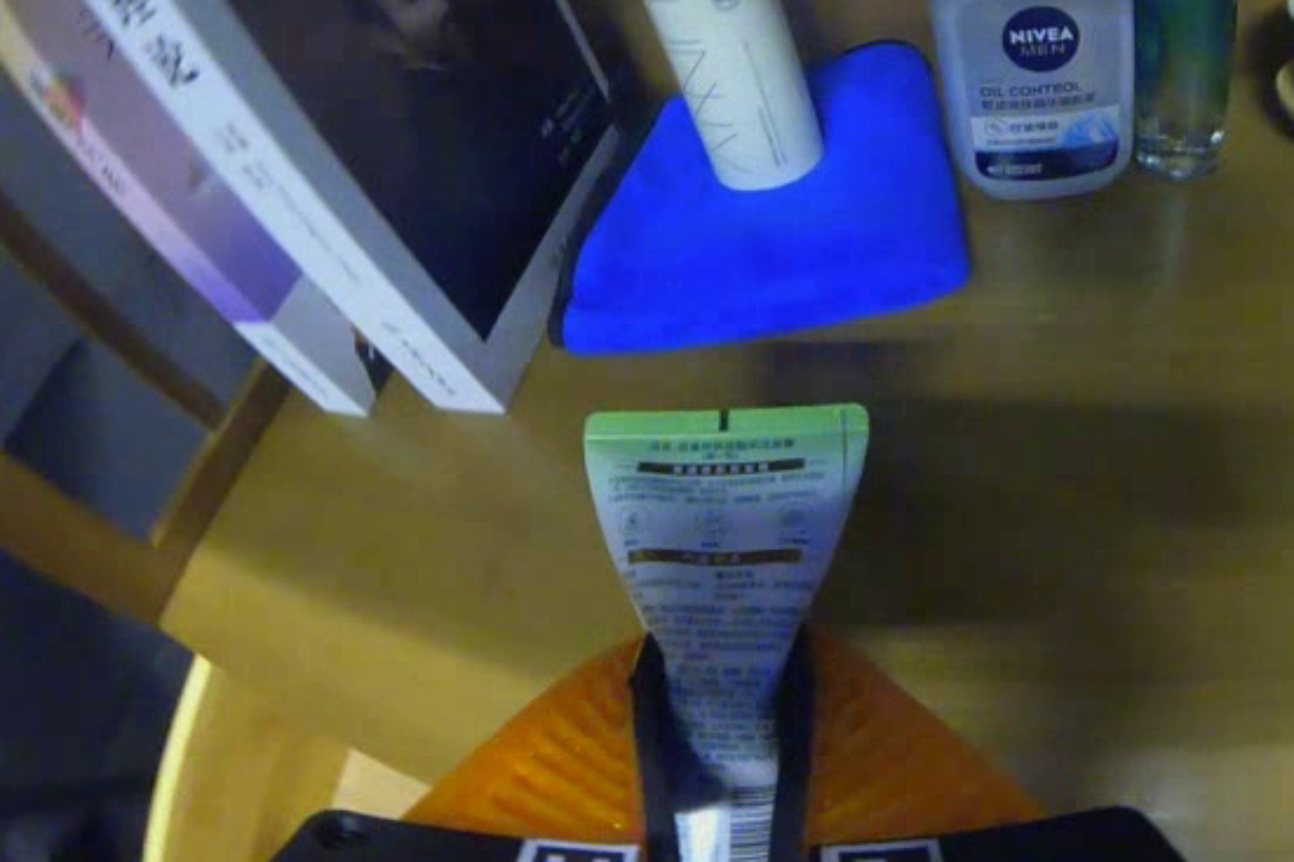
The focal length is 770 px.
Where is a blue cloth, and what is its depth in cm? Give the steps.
Pixel: (712, 266)
Edge pixels: (585, 240), (951, 162)
Size in pixels = sqrt((951 - 585)^2 + (240 - 162)^2) = 374 px
True size ≈ 12.8 cm
Depth = focal length * true size / size in pixels = 770 * 12.8 / 374 = 26.4 cm
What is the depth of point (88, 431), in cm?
56.2
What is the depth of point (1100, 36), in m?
0.188
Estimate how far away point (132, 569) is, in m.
0.220
